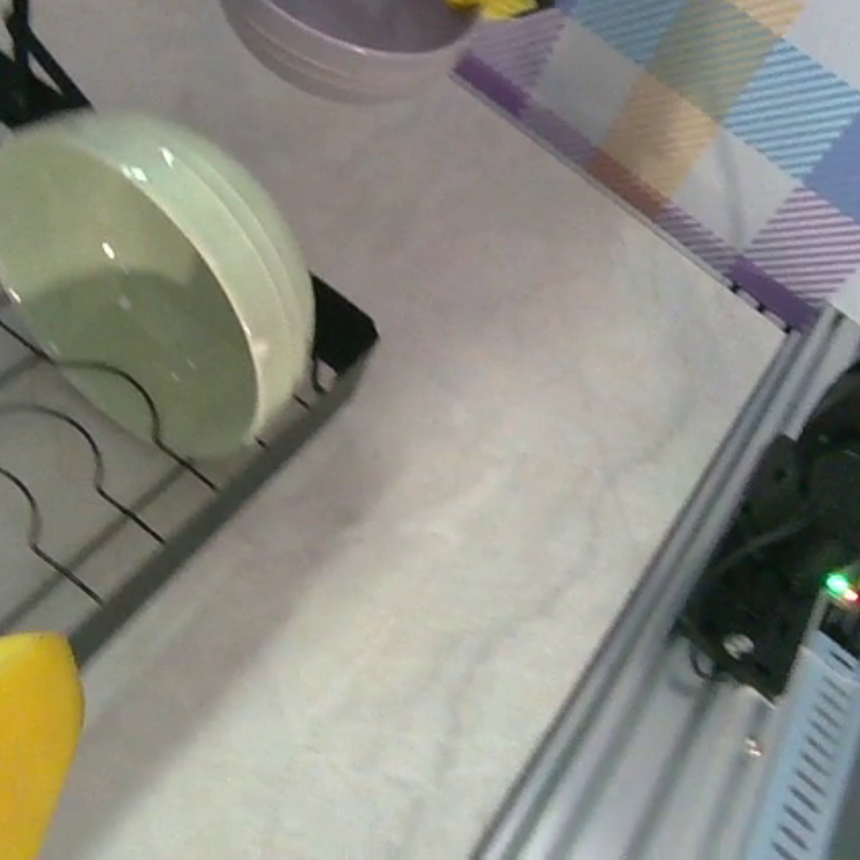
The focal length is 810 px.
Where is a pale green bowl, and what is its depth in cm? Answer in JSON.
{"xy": [140, 297], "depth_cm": 41.3}
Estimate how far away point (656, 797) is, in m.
0.387
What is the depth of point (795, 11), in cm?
64.6
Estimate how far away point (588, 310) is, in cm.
60.6
